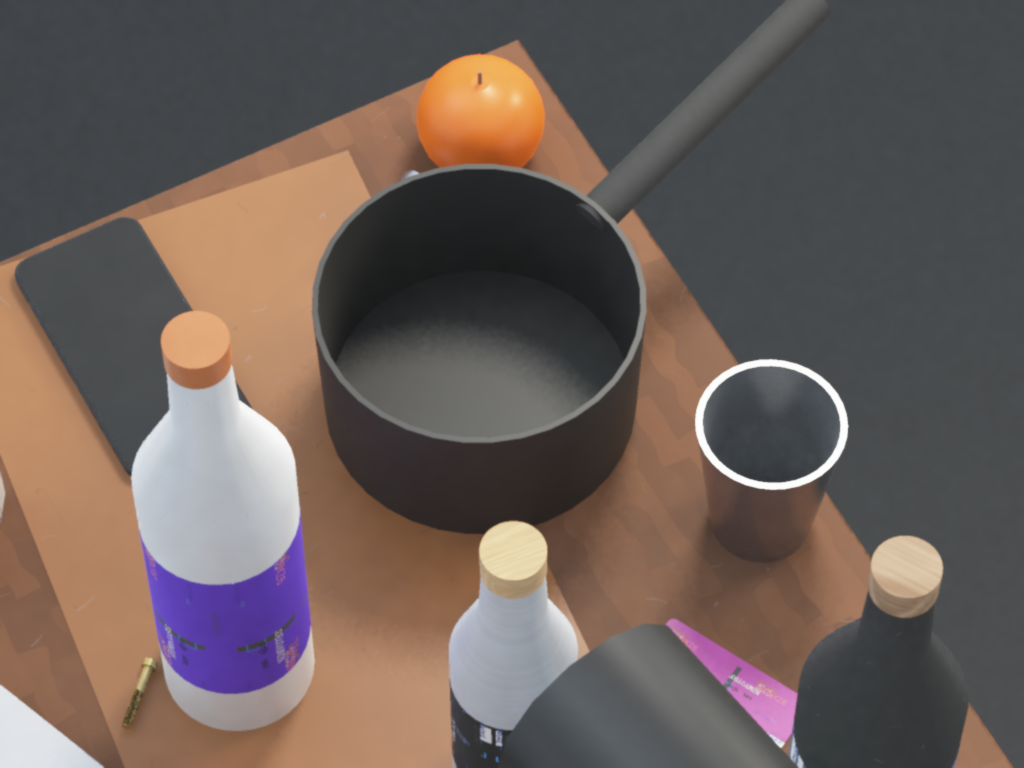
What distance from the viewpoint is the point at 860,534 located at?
2.938m

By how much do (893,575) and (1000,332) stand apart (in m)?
1.537

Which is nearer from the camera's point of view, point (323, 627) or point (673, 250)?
point (323, 627)

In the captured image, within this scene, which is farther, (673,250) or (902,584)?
(673,250)

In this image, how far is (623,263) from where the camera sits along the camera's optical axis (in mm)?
1884

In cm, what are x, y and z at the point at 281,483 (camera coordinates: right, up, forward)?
(-10.6, -4.6, 167.7)

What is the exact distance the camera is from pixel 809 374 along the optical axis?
1.830 m

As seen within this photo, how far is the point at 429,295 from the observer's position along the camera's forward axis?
1.962 m

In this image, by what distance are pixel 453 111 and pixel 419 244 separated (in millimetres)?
77

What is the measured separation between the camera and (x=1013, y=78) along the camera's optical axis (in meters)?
3.183

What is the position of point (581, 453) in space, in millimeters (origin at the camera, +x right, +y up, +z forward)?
(35, -35, 1852)

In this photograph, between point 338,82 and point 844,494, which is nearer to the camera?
point 844,494

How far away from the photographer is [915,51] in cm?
319.9

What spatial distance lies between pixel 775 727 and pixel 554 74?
56.37 inches

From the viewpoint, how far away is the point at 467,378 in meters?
1.934

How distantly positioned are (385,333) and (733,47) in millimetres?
1307

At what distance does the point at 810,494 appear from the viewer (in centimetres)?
181.5
